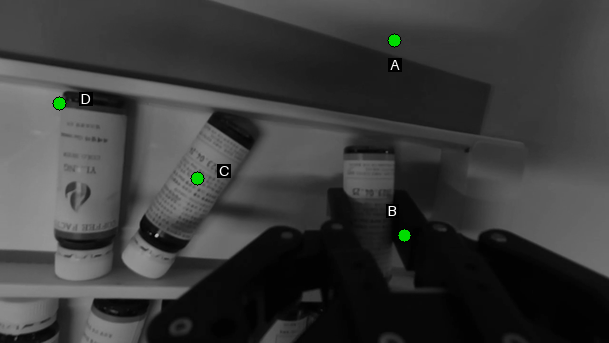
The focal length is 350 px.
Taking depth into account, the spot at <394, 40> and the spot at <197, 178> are 13.2 cm apart.
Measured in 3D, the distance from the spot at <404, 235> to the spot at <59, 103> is 16.2 cm.
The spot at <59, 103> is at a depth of 15.5 cm.
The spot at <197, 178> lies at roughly 15.3 cm from the camera.
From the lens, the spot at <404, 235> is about 15.1 cm away.
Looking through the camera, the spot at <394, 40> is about 19.6 cm away.
